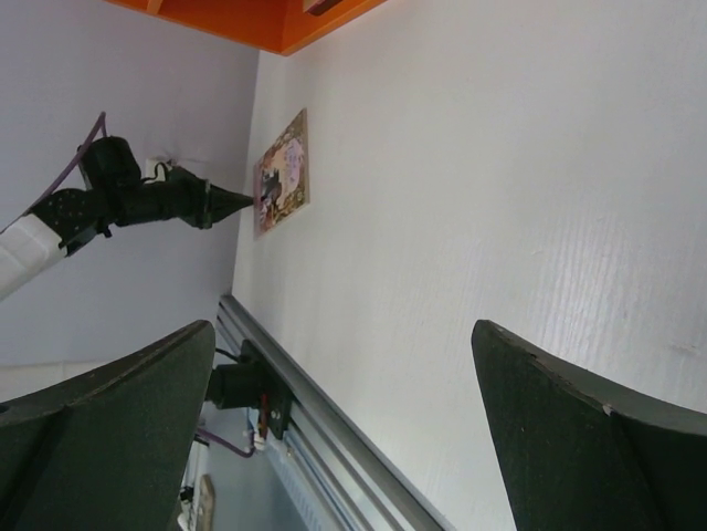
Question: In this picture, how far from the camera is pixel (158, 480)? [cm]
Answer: Looks like 10.5 centimetres.

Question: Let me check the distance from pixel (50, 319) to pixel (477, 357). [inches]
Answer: Just about 33.3 inches.

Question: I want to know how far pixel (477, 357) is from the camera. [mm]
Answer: Around 144 millimetres.

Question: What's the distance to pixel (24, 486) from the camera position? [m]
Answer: About 0.062 metres from the camera.

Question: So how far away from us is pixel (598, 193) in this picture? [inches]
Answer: 8.8 inches, roughly.

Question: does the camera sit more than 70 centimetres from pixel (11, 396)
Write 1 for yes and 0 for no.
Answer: 0

